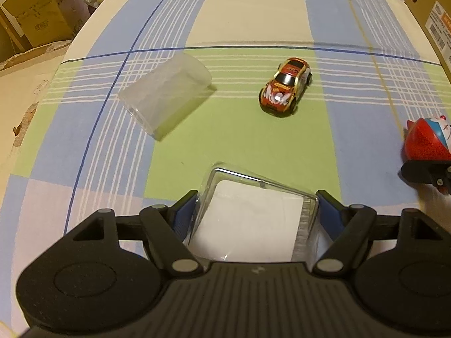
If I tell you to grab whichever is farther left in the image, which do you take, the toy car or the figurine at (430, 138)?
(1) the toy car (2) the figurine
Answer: (1)
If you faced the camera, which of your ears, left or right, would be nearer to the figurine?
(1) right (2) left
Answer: (2)
